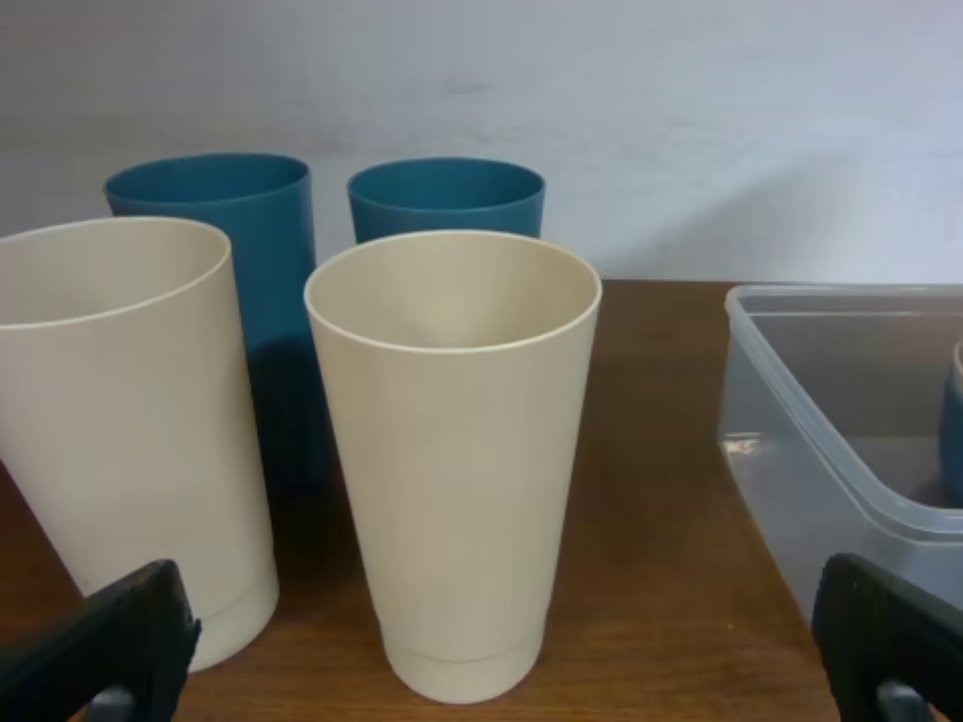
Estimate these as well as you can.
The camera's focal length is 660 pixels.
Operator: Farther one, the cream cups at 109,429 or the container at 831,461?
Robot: the container
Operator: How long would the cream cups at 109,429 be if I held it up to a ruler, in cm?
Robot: 17.9 centimeters
